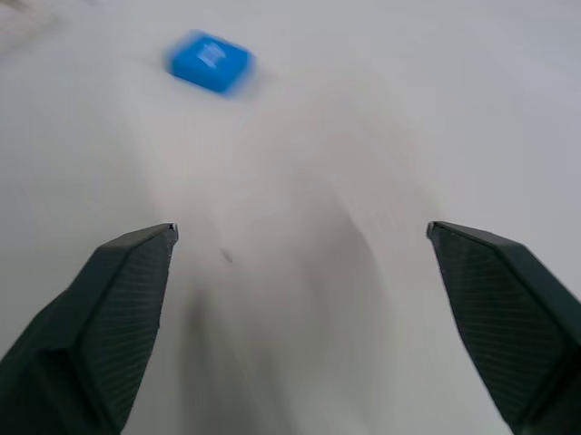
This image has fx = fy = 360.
camera to the spot at (213, 363) distance pls
Give it in millimeters. A rough figure will do. Number only.
101
Please report the distance between the lens and the spot at (340, 320). Give it in millimeters. A rough figure will do. Number only.
115
How far away from the viewer does the spot at (496, 307) sit? Give it in millimeters. A rough figure will do. Number only.
71
Estimate how far the spot at (545, 396) lies from the spot at (267, 88) in the physical scene. Give it in millimeters. A rough figure will do. Number only.
160
Quick one: depth of the spot at (287, 334)? Give it in millimeters. A rough figure will do. Number only.
110
From where this photo was taken, how far away is the spot at (267, 88)? Give it in millimeters. A rough figure will do. Number only.
178
Which object, the spot at (364, 222) or the spot at (545, 396), has more distance to the camera?
spot at (364, 222)
